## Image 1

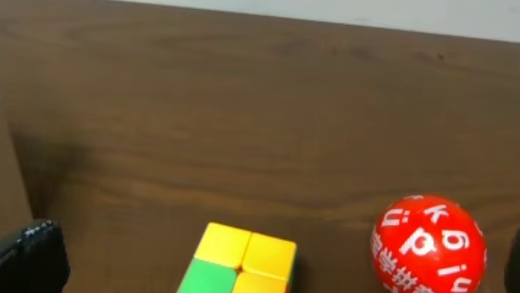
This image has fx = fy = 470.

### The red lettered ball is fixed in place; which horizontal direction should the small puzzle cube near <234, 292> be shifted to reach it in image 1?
Right.

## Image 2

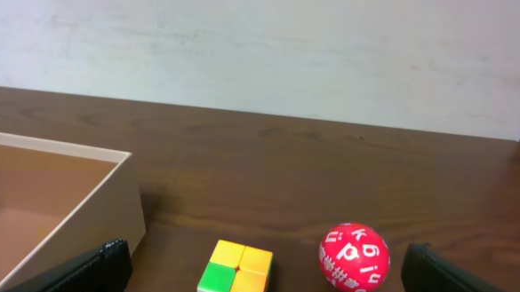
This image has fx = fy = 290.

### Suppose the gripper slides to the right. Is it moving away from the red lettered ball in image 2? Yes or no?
No.

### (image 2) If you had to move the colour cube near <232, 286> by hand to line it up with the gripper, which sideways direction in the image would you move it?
Right.

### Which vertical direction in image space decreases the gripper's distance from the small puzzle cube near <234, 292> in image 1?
Down.

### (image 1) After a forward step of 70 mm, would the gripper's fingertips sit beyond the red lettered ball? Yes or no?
No.

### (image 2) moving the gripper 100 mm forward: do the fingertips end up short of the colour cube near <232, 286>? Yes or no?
No.

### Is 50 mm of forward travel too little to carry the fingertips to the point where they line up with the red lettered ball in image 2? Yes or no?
Yes.

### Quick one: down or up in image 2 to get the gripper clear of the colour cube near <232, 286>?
Up.

